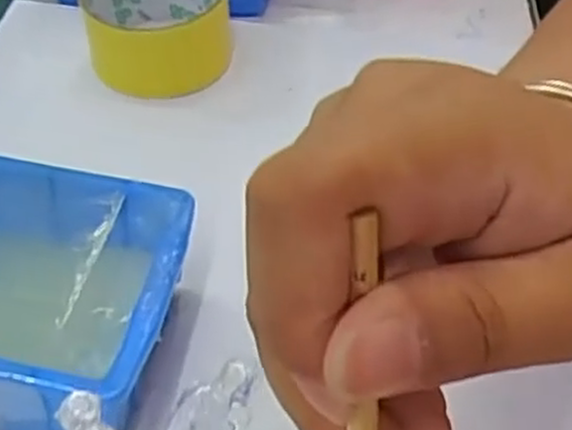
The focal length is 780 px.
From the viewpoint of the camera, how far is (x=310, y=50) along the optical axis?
471mm

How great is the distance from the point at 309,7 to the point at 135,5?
0.381 feet

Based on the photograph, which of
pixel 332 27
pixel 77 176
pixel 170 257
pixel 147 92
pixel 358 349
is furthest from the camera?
pixel 332 27

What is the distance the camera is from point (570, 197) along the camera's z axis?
0.450ft

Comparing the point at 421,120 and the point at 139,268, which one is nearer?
the point at 421,120

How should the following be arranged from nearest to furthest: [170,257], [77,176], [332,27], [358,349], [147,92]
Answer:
[358,349] < [170,257] < [77,176] < [147,92] < [332,27]

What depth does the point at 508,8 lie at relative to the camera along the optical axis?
1.666 ft

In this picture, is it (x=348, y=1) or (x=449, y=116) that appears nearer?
(x=449, y=116)

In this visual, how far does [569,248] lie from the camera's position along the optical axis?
140mm

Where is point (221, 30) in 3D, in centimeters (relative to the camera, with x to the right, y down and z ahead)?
(-3.5, -10.2, 42.7)

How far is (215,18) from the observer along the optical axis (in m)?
0.419

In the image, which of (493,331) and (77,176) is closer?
(493,331)

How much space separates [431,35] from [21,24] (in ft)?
0.846

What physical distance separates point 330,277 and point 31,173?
21.0 centimetres

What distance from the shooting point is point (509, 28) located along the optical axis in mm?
489

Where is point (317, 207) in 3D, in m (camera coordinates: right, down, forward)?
(0.005, -0.001, 0.119)

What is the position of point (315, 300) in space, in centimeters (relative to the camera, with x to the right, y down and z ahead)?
(0.5, 1.3, 12.3)

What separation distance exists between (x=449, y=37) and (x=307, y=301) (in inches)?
15.60

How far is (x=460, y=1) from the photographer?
51.7cm

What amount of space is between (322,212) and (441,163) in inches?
0.87

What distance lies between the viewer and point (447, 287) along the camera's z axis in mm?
131

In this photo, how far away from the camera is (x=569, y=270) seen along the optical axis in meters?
0.138

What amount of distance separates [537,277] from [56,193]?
21.6cm
